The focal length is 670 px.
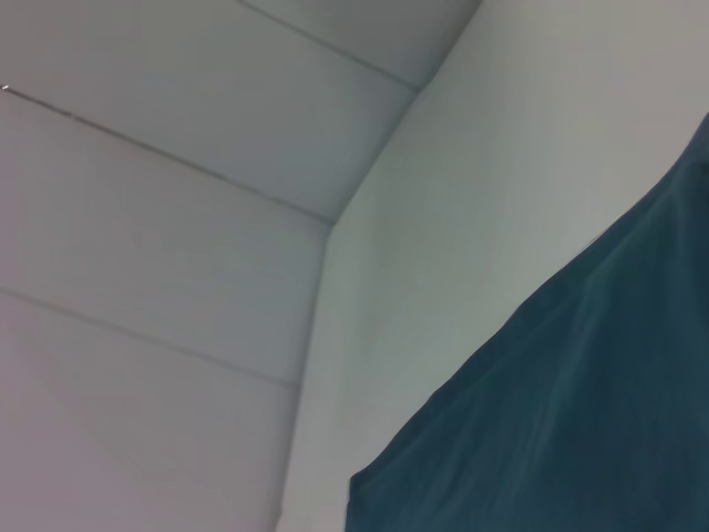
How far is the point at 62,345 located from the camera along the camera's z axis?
1.039 meters

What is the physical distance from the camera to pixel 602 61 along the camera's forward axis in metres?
0.569

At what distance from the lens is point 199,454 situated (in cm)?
103.5

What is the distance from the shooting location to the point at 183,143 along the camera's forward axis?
1.258 meters

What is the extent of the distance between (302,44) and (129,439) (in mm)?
666

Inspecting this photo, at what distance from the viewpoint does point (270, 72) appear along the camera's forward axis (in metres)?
1.125

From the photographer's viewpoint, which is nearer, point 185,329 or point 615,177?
point 615,177

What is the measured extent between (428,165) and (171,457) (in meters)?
0.576

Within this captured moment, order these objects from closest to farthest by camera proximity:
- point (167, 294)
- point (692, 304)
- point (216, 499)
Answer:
point (692, 304) < point (216, 499) < point (167, 294)

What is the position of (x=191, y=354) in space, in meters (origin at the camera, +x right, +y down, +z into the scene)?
(-0.283, 0.142, 1.119)

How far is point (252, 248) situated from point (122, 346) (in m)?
0.311

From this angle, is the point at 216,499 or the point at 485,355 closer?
the point at 485,355

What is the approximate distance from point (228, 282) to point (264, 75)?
368mm

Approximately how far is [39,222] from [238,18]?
46.9 centimetres

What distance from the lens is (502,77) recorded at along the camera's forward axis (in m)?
0.782

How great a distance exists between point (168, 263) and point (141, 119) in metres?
0.270

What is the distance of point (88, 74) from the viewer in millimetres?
1162

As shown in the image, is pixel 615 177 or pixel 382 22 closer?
pixel 615 177

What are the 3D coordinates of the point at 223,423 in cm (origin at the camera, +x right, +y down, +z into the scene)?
(-22.1, 24.8, 107.7)

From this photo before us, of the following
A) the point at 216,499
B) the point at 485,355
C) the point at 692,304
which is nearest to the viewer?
the point at 692,304

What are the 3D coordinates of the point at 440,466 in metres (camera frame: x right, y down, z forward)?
(0.068, 0.169, 0.575)

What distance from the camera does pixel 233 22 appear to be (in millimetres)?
1064

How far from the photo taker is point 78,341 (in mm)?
1052
